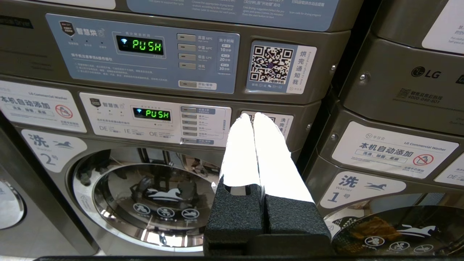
I need the width of the QR sticker at <271, 59>. Reply in plain English.
Answer:
The QR sticker at <271, 59> is approximately 6.2 cm in width.
